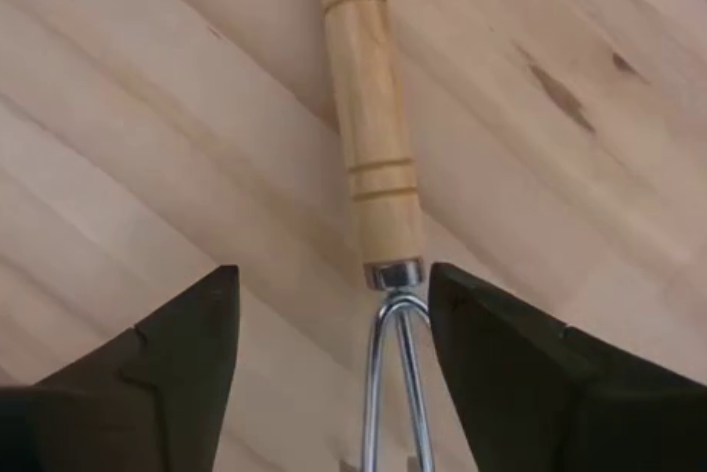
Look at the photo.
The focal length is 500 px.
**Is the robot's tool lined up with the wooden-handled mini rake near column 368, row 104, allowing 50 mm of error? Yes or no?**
yes

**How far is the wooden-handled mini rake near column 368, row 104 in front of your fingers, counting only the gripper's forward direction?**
About 2.8 cm.

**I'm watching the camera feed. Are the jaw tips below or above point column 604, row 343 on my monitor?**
Above.

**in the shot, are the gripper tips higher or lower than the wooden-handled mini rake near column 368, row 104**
Lower.

